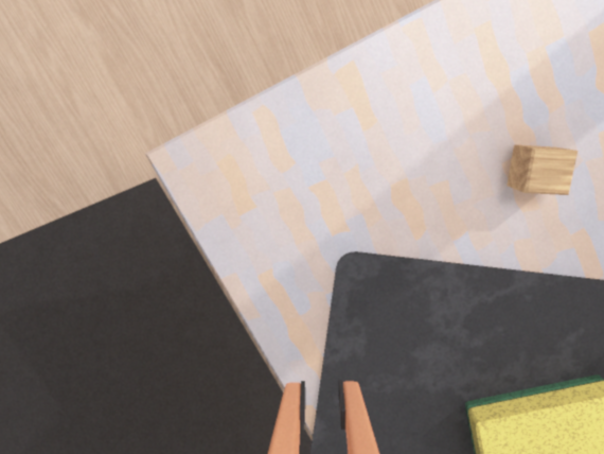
How far away from the viewer does the cube at <542, 170> sit?
Answer: 0.234 meters
Find the distance between the sponge at <550, 429> and the camera.
Answer: 0.280 meters
Tell me if the spot at <292, 319> is nearer to the camera than 0.2 meters. True or false?
Answer: false
Give me the range from the camera to the spot at <291, 195>.
Answer: 0.270 meters
Going by depth from the camera, is the spot at <391, 2> the nearer one relative to the spot at <398, 122>? True or false?
Answer: false
